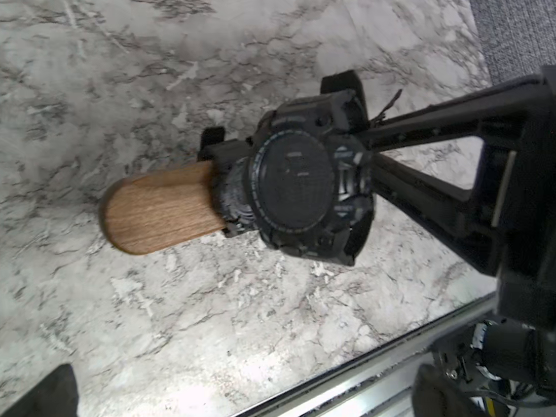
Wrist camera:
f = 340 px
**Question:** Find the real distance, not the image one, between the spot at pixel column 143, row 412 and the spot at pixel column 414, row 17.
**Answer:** Around 61.6 cm, point to point.

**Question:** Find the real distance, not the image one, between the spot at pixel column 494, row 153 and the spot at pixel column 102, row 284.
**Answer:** Around 26.5 cm, point to point.

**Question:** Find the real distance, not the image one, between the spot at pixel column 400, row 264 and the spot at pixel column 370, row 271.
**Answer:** Around 5.3 cm, point to point.

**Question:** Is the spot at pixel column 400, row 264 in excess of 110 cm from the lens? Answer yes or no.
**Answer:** no

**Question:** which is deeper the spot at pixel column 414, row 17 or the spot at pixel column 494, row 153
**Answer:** The spot at pixel column 414, row 17 is deeper.

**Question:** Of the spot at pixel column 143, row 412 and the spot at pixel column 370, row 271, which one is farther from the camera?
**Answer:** I'd go with the spot at pixel column 370, row 271.

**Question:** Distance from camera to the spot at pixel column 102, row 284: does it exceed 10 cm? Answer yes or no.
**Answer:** yes

